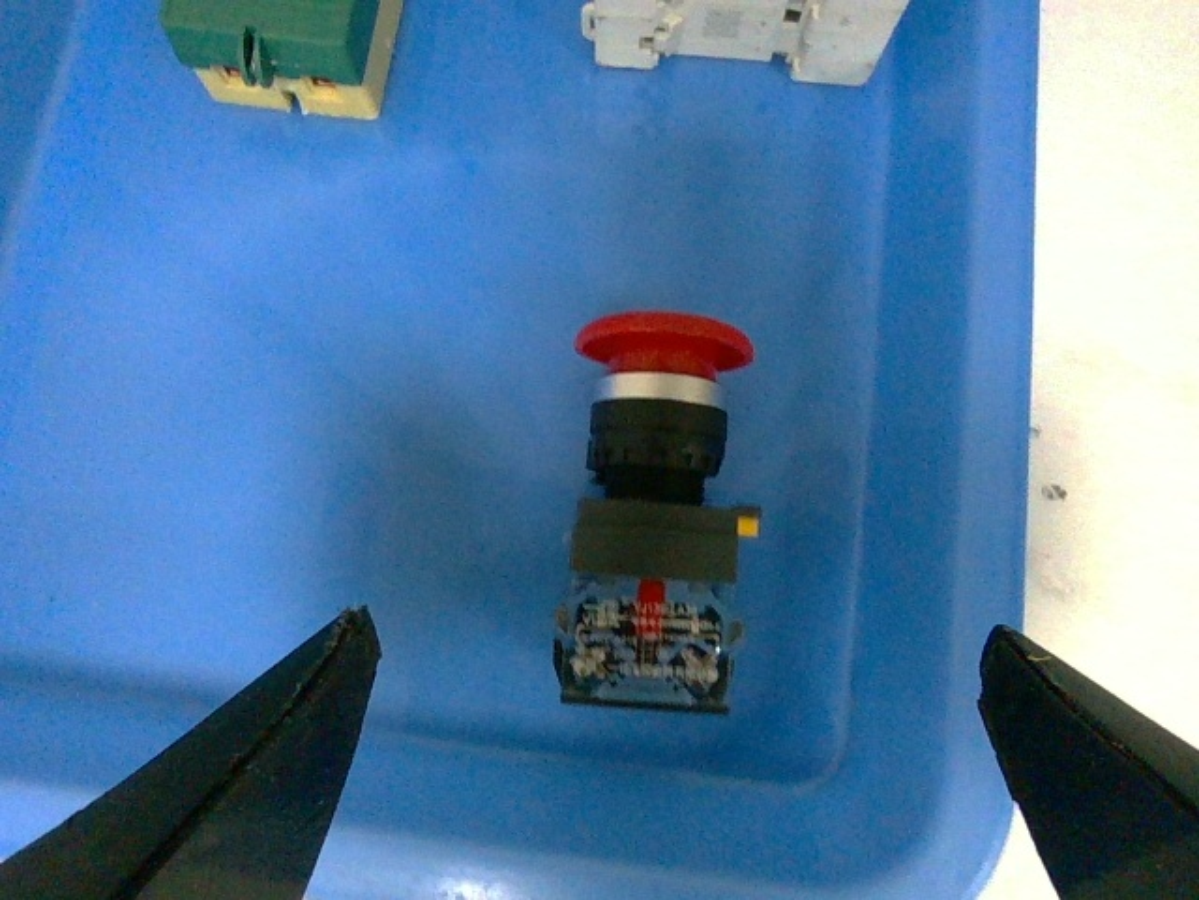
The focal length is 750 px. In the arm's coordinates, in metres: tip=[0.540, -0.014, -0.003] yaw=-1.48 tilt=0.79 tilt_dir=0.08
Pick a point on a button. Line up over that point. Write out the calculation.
Button: at (656, 527)
Where the gripper would land: (638, 631)
Error right in the image ≈ 0.003 m
Error up in the image ≈ 0.020 m
Image right, in the arm's axes = (cos(yaw), sin(yaw)) = (cos(-1.48), sin(-1.48)) = (0.091, -0.996)
Image up, in the arm's axes = (-sin(yaw), cos(yaw)) = (0.996, 0.091)
Move = error right × image right + error up × image up = 0.003 × (0.091, -0.996) + 0.020 × (0.996, 0.091) = (0.020, -0.001) m
New position = tip + move = (0.540, -0.014) + (0.020, -0.001) = (0.560, -0.015) m
Length of the move = √(0.020² + (-0.001)²) = 0.02002 m
Lined up before moving (within 0.02 m)? 0.02002 ≥ 0.02, so no
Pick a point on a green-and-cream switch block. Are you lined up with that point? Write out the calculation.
Green-and-cream switch block: at (283, 38)
Where the gripper would land: (638, 631)
Error right in the image ≈ -0.082 m
Error up in the image ≈ 0.129 m
Image right, in the arm's axes = (cos(yaw), sin(yaw)) = (cos(-1.48), sin(-1.48)) = (0.091, -0.996)
Image up, in the arm's axes = (-sin(yaw), cos(yaw)) = (0.996, 0.091)
Move = error right × image right + error up × image up = -0.082 × (0.091, -0.996) + 0.129 × (0.996, 0.091) = (0.121, 0.093) m
New position = tip + move = (0.540, -0.014) + (0.121, 0.093) = (0.661, 0.079) m
Length of the move = √(0.121² + 0.093²) = 0.153 m
Lined up (within 0.02 m)? 0.153 ≥ 0.02, so no
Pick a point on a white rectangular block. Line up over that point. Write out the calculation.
White rectangular block: at (740, 29)
Where the gripper would land: (638, 631)
Error right in the image ≈ 0.026 m
Error up in the image ≈ 0.151 m
Image right, in the arm's axes = (cos(yaw), sin(yaw)) = (cos(-1.48), sin(-1.48)) = (0.091, -0.996)
Image up, in the arm's axes = (-sin(yaw), cos(yaw)) = (0.996, 0.091)
Move = error right × image right + error up × image up = 0.026 × (0.091, -0.996) + 0.151 × (0.996, 0.091) = (0.153, -0.012) m
New position = tip + move = (0.540, -0.014) + (0.153, -0.012) = (0.693, -0.026) m
Length of the move = √(0.153² + (-0.012)²) = 0.153 m
Lined up before moving (within 0.02 m)? 0.153 ≥ 0.02, so no
